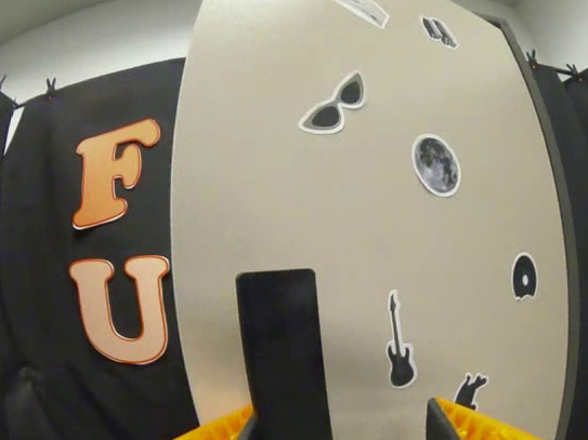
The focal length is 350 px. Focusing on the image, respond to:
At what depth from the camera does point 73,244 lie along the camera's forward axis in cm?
83.1

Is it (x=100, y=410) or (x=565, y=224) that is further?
(x=100, y=410)

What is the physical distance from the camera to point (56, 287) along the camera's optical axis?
799 mm

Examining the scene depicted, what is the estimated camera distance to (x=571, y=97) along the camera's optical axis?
918 millimetres

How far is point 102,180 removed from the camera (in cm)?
88.1

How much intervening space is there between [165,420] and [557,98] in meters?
1.605

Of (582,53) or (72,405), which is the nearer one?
(72,405)

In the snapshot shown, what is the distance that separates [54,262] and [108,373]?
370 millimetres

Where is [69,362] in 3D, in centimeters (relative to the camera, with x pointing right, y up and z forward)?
(-62.8, -40.6, 74.7)

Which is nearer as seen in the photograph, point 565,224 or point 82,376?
point 565,224

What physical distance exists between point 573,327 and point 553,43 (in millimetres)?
2022

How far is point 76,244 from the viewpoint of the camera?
830 mm

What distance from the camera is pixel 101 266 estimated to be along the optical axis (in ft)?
2.659

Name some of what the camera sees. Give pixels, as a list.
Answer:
- dark strip [285, 396]
- shoe cabinet door [406, 234]

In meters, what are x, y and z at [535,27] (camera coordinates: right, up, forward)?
(1.342, 1.407, 1.457)

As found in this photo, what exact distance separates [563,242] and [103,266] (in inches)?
36.62

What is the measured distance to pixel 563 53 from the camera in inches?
50.94

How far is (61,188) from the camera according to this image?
2.877 feet
